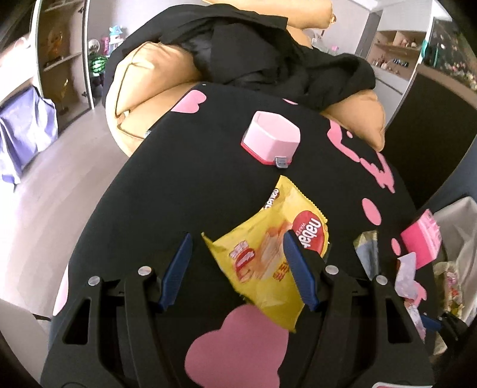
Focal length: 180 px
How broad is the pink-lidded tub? Around 5.8cm, I'd say.
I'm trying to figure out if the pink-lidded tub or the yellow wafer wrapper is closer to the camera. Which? Closer: the yellow wafer wrapper
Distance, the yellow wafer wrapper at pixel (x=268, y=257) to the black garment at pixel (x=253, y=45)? I get 42.4cm.
